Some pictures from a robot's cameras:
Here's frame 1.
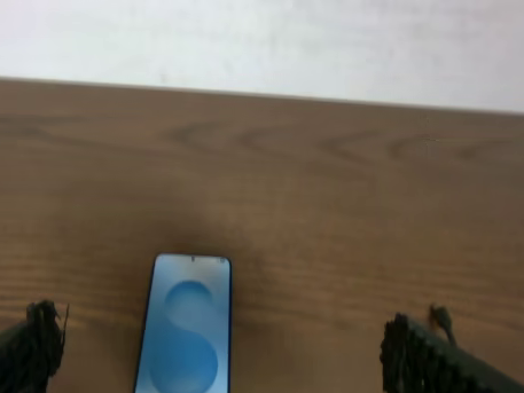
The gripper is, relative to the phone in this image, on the right.
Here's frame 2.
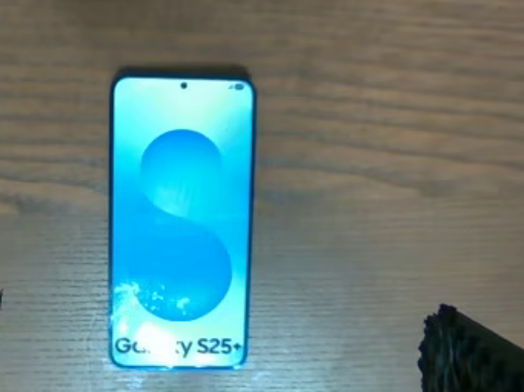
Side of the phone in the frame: left.
